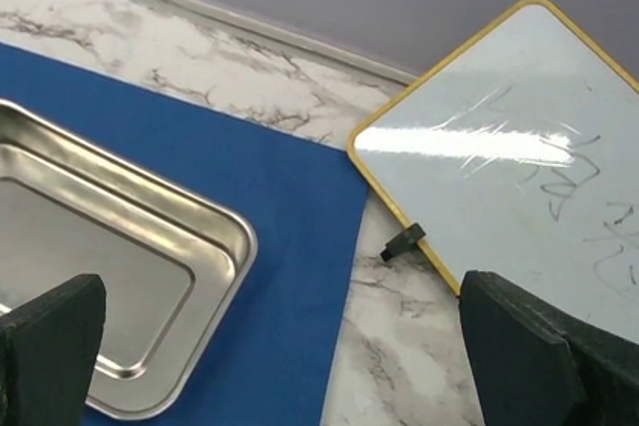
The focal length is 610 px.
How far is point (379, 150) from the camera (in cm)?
51.0
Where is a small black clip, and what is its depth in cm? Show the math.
Position in the image: (414, 233)
Opposite edges: (383, 258), (422, 230)
Size in pixels = √((422 − 383)² + (258 − 230)²) = 48 px
True size ≈ 3.8 cm
Depth = focal length × true size / size in pixels = 610 × 3.8 / 48 = 48.3 cm
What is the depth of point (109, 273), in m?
0.431
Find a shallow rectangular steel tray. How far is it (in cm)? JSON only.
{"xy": [2, 206], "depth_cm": 43.9}
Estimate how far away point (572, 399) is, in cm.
8.9
